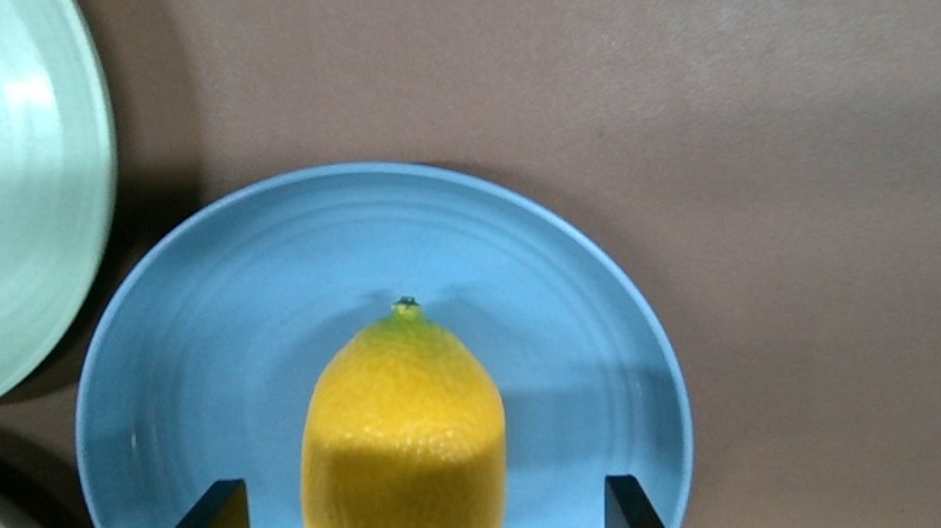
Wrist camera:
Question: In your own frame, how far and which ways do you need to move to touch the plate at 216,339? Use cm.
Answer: From the current fingertip position, the plate at 216,339 is reached by moving 7 centimeters to the left, 3 centimeters up and 4 centimeters forward.

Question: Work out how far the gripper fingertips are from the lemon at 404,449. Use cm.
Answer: Distance from the fingertips to the lemon at 404,449: 2 centimeters.

